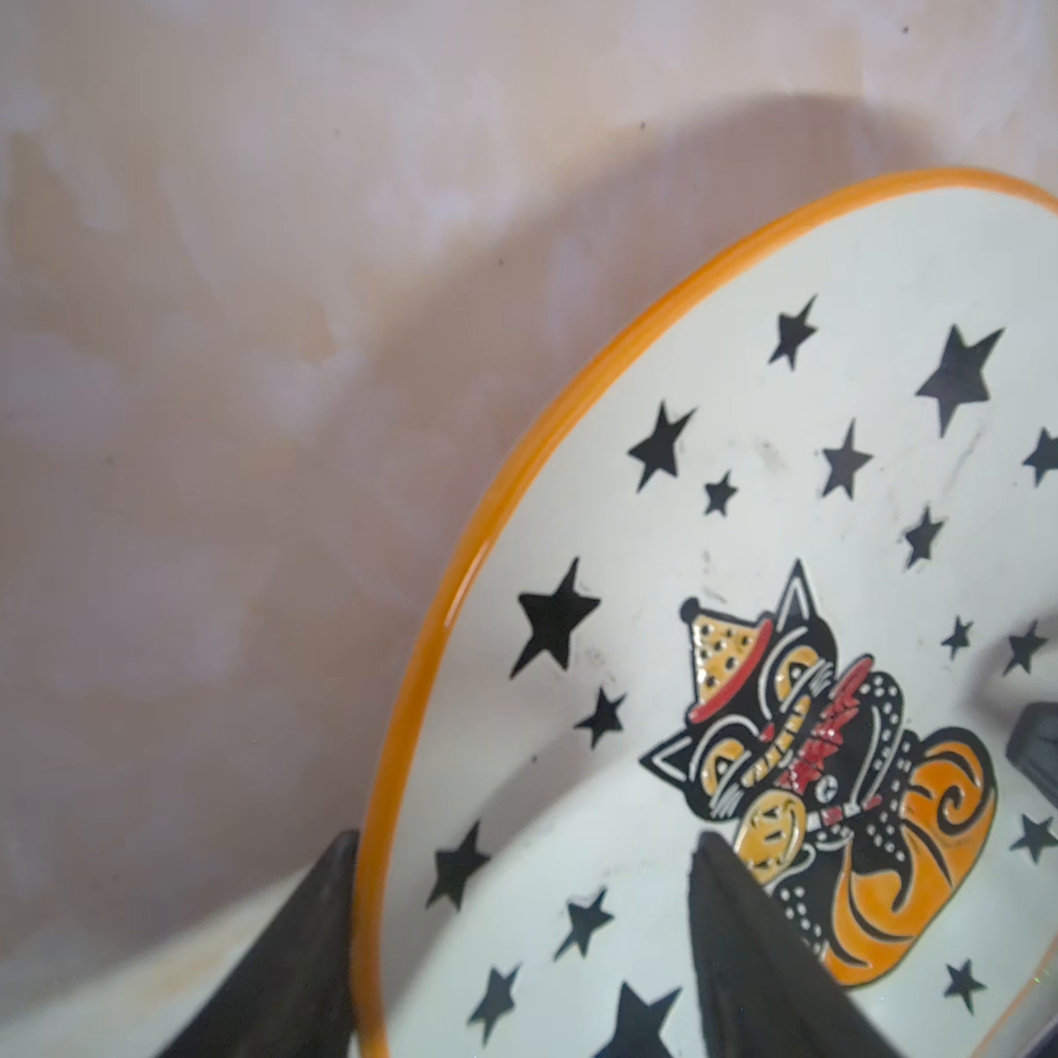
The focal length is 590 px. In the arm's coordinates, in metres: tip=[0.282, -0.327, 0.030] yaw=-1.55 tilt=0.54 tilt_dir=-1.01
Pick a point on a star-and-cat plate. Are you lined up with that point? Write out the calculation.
Star-and-cat plate: at (823, 531)
Where the gripper would land: (508, 850)
Error right in the picture ~ 0.071 m
Error up in the picture ~ 0.045 m
Picture right, in the arm's axes = (cos(yaw), sin(yaw)) = (cos(-1.55), sin(-1.55)) = (0.021, -1.000)
Picture up, in the arm's axes = (-sin(yaw), cos(yaw)) = (1.000, 0.021)
Move = error right * picture right + error up * picture up = 0.071 * (0.021, -1.000) + 0.045 * (1.000, 0.021) = (0.046, -0.070) m
Target = tip + move = (0.282, -0.327) + (0.046, -0.070) = (0.328, -0.397) m
Distance to move = sqrt(0.046**2 + (-0.070)**2) = 0.084 m
Lined up (within 0.02 m)? 0.084 >= 0.02, so no
